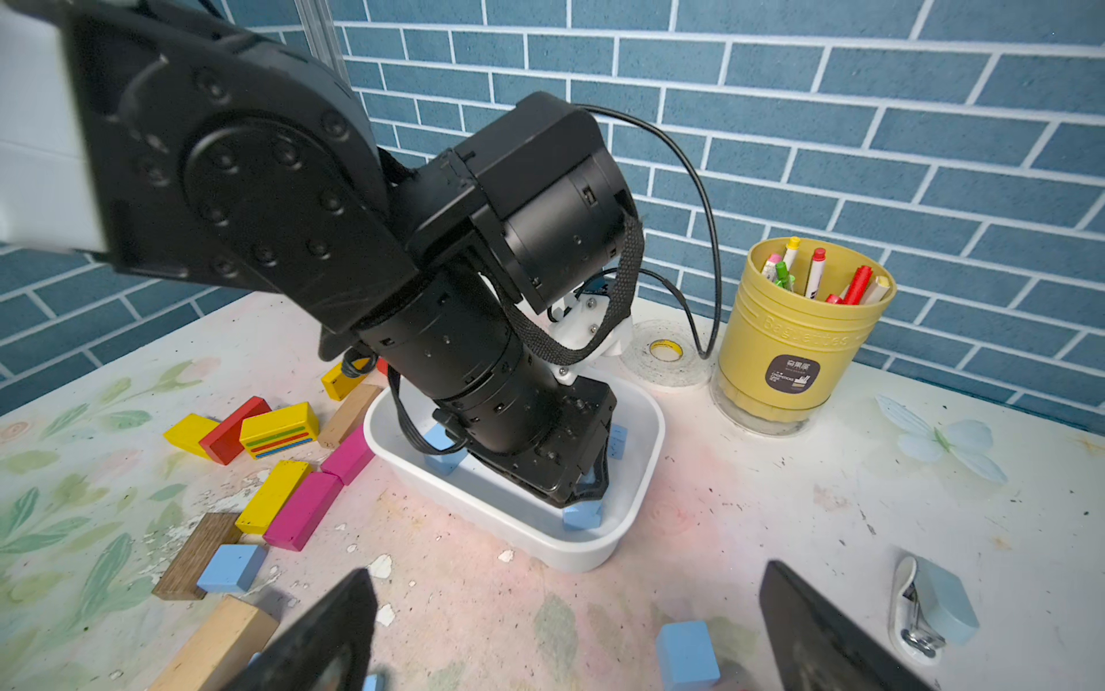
**If the light blue building block at 232,569 drifted to the left in the image, would it gain clearance from the tape roll?**
yes

**If the tape roll were packed so it is in the same image column as the light blue building block at 232,569, would that mean pushing it left?**
yes

**Suppose a sound pulse were emitted from the camera. Which would it hit later, the light blue building block at 232,569 or the tape roll?**
the tape roll

**A rangefinder aimed at the tape roll accidentally measured the blue cube at 685,649 instead. Is the resulting reading for the tape roll too low or too high?**
too low

